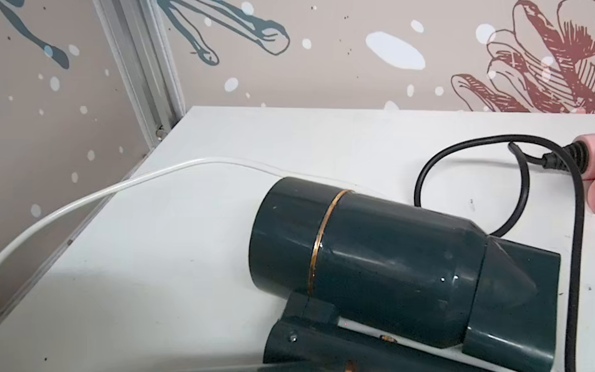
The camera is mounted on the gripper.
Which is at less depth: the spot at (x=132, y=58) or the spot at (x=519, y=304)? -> the spot at (x=519, y=304)
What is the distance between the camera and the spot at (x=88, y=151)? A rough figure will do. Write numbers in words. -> four hundred forty-four millimetres
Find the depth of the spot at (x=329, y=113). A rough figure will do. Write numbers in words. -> four hundred fifty millimetres
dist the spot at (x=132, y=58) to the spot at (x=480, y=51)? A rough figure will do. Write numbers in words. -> three hundred sixty-three millimetres
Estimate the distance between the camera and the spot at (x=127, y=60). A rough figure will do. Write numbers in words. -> four hundred eighty-one millimetres
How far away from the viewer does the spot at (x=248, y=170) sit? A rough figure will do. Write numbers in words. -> three hundred eighty millimetres
